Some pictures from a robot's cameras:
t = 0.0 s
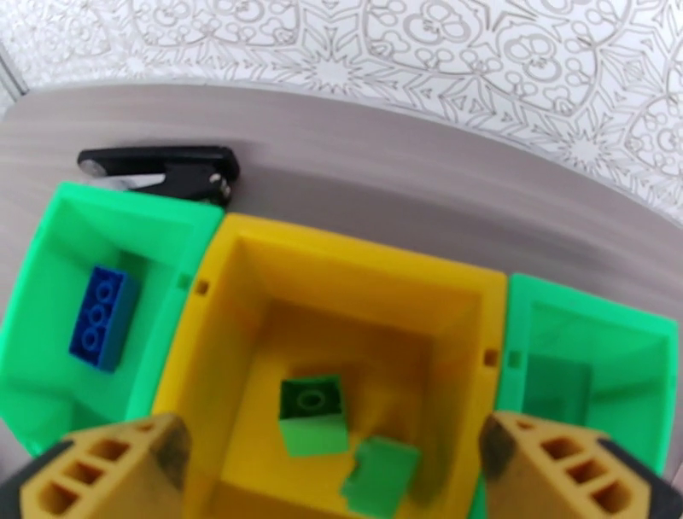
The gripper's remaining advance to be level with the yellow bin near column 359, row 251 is 6.6 cm.
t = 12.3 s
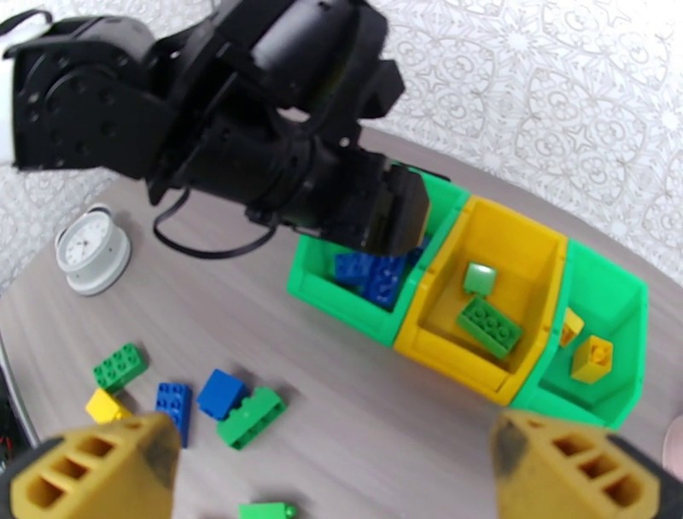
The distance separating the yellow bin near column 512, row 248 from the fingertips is 34.1 cm.
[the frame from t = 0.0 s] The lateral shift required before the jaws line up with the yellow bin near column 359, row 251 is 0.6 cm to the right.
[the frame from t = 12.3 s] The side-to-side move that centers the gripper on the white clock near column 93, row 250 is 32.5 cm to the left.
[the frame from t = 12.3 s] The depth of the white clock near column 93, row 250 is 38.4 cm.
